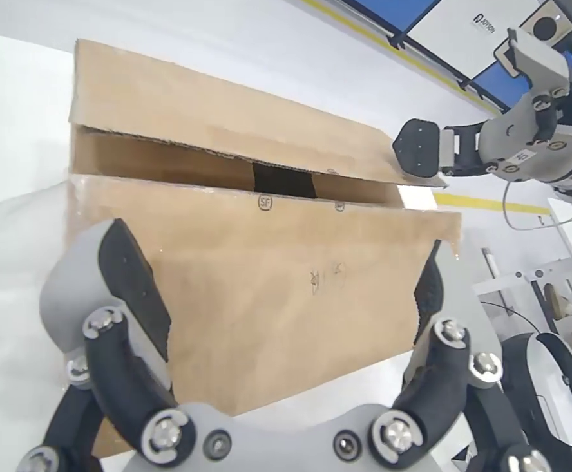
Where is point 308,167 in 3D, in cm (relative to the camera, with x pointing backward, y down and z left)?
(-22.6, -5.1, -1.7)

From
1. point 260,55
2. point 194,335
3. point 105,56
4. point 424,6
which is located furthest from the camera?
point 424,6

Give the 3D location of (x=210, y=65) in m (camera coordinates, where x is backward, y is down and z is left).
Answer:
(-1.392, -0.797, 0.352)

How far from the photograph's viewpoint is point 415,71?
3.001 meters

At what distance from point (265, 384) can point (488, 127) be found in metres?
0.263

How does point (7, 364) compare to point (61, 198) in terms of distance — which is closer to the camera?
point (7, 364)

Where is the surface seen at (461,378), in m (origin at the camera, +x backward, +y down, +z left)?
(-0.072, 0.034, -0.041)

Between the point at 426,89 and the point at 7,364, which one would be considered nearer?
the point at 7,364

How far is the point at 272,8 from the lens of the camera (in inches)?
74.29

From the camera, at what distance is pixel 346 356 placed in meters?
0.214

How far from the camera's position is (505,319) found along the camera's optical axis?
81.51 inches

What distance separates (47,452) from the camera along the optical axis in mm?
64

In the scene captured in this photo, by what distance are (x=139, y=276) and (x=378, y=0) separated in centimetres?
324.2

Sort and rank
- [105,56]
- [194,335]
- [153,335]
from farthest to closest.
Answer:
[105,56] > [194,335] > [153,335]

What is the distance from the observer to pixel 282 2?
1982 millimetres

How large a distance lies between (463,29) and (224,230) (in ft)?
12.986

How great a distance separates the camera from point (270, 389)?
17.7 cm

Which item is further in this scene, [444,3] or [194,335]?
[444,3]

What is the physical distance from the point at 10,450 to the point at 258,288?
23.8 cm

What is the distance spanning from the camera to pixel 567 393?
4.826 ft

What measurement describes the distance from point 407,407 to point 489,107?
525.9cm

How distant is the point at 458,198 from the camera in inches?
99.23

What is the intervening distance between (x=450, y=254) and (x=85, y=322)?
0.377ft
